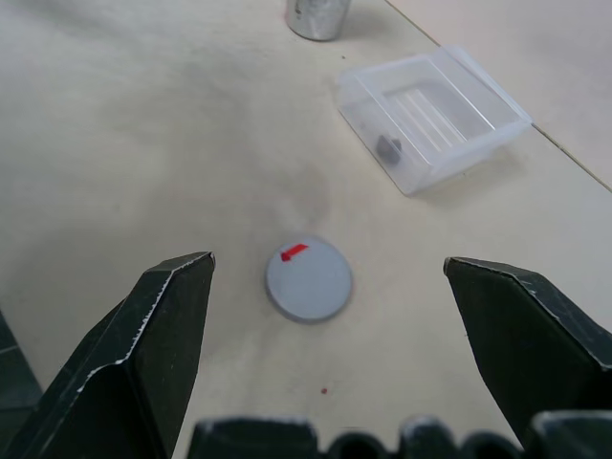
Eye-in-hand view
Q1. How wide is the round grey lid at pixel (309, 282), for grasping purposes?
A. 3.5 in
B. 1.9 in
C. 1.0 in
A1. B

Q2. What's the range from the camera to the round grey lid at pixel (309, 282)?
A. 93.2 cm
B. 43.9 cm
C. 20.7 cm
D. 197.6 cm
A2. C

